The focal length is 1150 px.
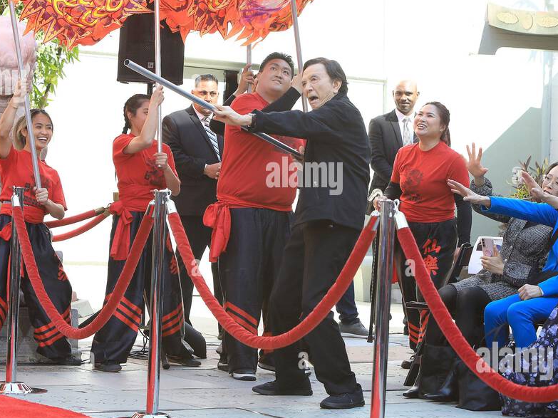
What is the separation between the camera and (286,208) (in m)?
6.98

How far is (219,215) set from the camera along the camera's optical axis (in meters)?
6.84

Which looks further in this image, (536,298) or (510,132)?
(510,132)

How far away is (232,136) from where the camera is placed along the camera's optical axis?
271 inches

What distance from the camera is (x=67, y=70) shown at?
41.7 feet

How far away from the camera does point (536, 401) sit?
3985mm

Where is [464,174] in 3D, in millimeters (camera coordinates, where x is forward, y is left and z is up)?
(7292, -1181, 218)

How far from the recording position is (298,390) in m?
6.34

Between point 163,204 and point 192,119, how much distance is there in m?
2.66

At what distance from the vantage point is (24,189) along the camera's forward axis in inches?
276

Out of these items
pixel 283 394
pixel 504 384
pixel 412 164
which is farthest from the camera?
pixel 412 164

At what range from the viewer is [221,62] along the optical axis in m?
14.2

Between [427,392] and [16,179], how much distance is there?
2.89 metres

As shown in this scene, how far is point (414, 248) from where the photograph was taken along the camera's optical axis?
445 cm

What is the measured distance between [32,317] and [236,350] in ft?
4.34

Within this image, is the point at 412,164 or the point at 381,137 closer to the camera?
the point at 412,164

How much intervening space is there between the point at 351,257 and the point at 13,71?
151 inches

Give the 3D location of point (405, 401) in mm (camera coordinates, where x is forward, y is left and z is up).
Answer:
(6341, -702, -1065)

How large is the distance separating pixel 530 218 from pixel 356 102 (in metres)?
9.09

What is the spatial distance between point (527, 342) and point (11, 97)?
3.65m

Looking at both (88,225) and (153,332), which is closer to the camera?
(153,332)

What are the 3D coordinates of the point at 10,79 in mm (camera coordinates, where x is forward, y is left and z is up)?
(7627, 1775, 857)

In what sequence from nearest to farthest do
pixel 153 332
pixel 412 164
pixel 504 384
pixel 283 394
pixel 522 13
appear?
pixel 504 384 → pixel 153 332 → pixel 283 394 → pixel 412 164 → pixel 522 13
